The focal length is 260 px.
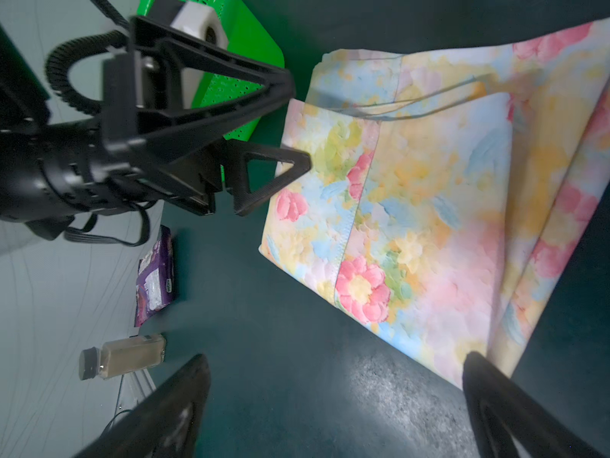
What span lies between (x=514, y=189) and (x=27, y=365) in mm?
790

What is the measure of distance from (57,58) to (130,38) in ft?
0.24

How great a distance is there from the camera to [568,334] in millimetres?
129

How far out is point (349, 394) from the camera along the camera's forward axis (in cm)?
21.8

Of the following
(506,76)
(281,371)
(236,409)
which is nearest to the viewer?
(506,76)

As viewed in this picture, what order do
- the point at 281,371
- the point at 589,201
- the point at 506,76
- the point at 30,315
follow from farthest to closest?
the point at 30,315, the point at 281,371, the point at 506,76, the point at 589,201

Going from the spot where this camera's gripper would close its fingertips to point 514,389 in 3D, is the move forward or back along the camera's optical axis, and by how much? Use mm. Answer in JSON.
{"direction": "back", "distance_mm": 25}

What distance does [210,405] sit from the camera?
0.36 m

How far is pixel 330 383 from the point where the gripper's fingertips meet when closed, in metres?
0.16

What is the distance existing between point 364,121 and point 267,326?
230mm

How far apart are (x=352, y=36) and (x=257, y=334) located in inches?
12.81

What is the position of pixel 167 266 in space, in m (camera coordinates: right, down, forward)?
(-0.246, 0.063, 0.489)

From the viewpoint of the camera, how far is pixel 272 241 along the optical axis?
0.824 ft

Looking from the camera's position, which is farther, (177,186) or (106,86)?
(177,186)

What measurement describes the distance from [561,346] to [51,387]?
0.80m

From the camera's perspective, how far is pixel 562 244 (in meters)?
0.13

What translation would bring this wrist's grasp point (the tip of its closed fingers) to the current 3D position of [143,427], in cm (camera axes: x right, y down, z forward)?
(-5.1, -0.1, -2.3)

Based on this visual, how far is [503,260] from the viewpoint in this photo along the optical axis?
0.14 metres

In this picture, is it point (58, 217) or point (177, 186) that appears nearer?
point (177, 186)

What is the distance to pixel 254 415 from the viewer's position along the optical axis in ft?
0.98

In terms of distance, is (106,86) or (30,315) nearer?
(106,86)

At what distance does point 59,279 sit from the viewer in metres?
0.54

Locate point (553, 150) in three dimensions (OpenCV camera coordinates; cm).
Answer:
(14.7, -4.4, 13.9)

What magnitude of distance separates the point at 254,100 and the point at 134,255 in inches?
23.42

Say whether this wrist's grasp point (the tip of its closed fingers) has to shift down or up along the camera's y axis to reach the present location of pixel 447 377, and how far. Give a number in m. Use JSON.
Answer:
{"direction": "down", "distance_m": 0.037}

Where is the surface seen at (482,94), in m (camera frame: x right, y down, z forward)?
(0.118, -0.083, 0.159)

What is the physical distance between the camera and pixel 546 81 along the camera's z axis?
0.478 ft
